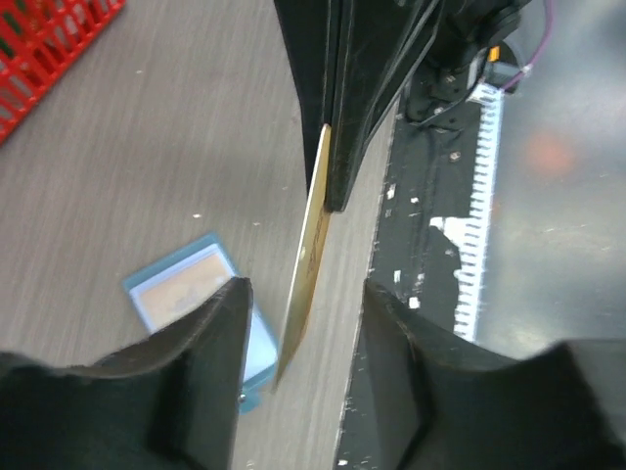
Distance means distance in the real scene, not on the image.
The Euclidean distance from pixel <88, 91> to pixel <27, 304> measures 9 inches.
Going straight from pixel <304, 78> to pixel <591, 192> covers 19 inches.
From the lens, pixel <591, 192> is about 18 inches away.
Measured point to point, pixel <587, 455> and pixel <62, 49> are 19 inches apart.
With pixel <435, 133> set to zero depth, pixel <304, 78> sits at -13 inches.
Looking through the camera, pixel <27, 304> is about 14 inches away.
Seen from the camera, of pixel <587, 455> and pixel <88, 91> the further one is pixel <88, 91>.
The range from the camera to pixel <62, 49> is 15 inches.
